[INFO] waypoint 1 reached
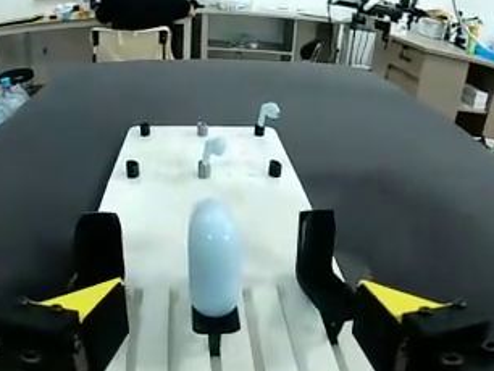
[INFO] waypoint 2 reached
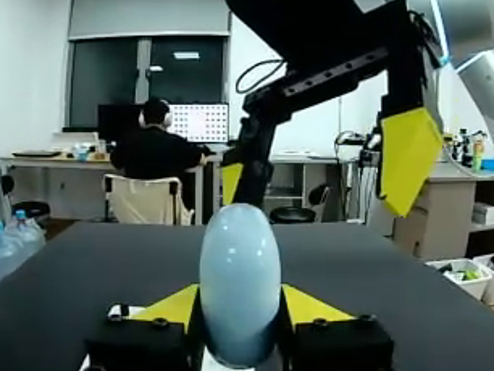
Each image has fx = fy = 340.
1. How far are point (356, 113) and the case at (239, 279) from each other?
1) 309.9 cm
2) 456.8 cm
1
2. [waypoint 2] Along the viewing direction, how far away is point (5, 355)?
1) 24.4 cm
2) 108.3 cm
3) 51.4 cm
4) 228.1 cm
1
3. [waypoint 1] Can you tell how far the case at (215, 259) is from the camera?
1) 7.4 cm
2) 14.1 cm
2
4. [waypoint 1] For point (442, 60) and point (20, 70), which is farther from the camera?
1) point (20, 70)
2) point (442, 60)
1
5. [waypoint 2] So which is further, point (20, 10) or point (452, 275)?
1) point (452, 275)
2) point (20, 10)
2
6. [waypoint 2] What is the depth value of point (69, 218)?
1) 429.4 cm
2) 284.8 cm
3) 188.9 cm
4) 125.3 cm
2
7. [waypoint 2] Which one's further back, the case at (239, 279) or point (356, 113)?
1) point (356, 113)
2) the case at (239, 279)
1
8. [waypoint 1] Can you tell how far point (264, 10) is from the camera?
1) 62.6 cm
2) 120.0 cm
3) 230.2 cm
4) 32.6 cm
3
